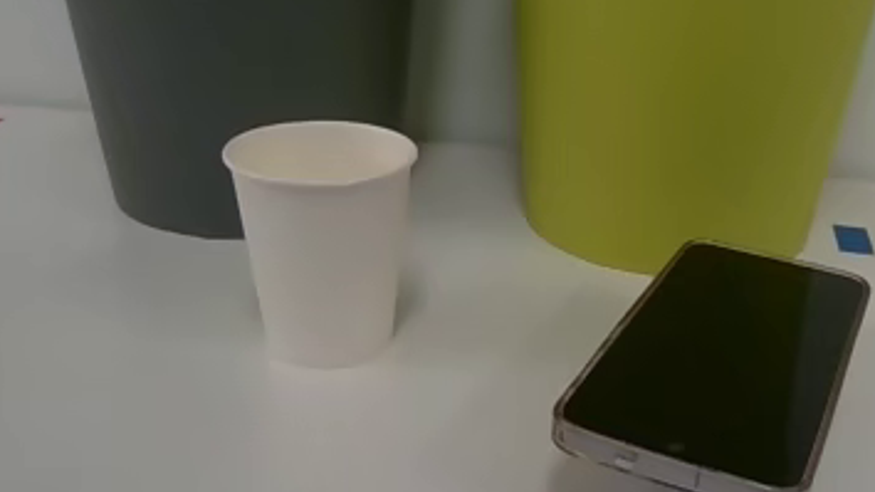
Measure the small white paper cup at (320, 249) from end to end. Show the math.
Physical size ≈ 10.0 cm
Endpoints: (320, 122), (320, 367)
Size in pixels = 367 − 122 = 245 px
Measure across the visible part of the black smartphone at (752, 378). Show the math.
Physical size ≈ 7.9 cm
Endpoints: (612, 335), (834, 403)
Size in pixels = √((834 − 612)² + (403 − 335)²) = 232 px
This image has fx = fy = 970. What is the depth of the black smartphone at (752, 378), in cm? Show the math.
Distance from the camera = focal length × physical size / size in pixels = 970 × 7.9 / 232 = 33.0 cm
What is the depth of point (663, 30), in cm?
42.0
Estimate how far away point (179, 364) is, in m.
0.384
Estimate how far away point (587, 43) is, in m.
0.437
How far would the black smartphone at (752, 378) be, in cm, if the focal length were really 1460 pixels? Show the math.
Distance from the camera = focal length × physical size / size in pixels = 1460 × 7.9 / 232 = 49.7 cm
